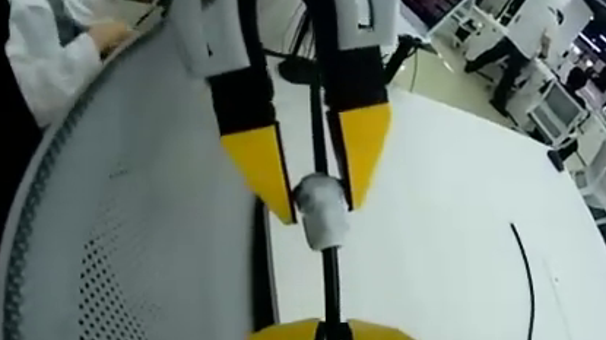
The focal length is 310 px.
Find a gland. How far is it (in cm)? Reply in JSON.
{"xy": [320, 203], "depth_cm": 12.0}
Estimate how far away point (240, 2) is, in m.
0.087
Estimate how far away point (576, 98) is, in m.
2.213
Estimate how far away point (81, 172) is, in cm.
9.2
